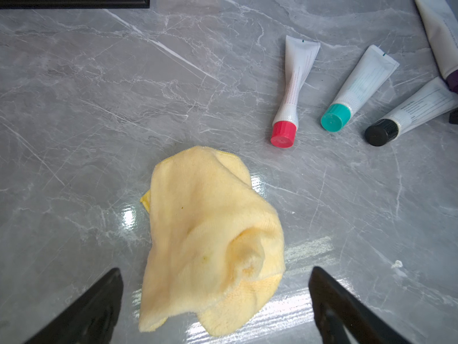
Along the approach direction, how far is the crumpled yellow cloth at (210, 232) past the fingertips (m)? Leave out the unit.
0.067

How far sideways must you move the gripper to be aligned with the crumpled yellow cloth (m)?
left: 0.008

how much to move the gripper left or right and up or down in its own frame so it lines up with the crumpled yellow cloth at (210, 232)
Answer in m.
left: 0.008, down: 0.036

